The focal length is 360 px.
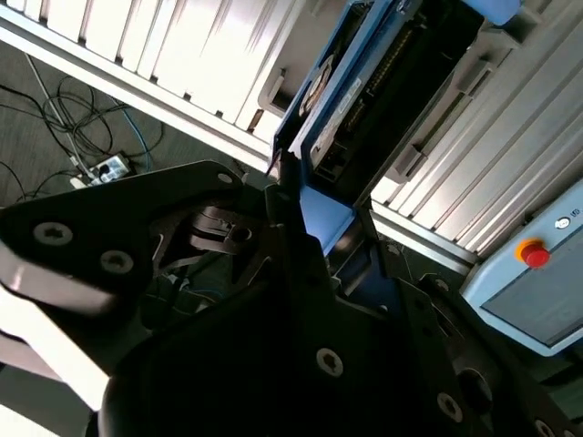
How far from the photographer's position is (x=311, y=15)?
1.172 feet

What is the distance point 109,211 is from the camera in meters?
0.078

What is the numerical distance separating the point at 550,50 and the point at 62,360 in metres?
0.492

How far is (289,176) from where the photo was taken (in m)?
0.138

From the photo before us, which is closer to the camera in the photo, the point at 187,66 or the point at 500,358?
the point at 500,358

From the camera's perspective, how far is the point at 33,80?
1192mm

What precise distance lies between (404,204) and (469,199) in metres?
0.085

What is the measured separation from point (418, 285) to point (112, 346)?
0.311ft

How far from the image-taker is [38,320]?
64mm

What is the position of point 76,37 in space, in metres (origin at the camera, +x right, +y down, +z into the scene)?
(-0.225, -0.188, 0.374)

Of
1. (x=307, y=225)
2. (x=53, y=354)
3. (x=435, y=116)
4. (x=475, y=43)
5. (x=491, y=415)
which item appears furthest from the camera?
(x=435, y=116)

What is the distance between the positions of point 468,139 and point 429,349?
0.411 meters

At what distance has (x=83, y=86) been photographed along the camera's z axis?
1.201 metres

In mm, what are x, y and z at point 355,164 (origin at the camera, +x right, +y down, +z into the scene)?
(25, -20, 137)

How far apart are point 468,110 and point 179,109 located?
0.332 m

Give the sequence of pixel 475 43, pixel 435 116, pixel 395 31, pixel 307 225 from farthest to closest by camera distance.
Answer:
pixel 435 116 → pixel 475 43 → pixel 307 225 → pixel 395 31

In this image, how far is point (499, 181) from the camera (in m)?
0.456

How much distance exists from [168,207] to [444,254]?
0.497 meters

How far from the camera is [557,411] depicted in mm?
88

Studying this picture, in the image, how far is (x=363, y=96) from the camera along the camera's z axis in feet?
0.421

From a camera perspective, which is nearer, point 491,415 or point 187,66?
point 491,415

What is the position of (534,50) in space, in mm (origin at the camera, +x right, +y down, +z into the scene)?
(260, -177, 379)

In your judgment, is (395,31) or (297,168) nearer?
(395,31)
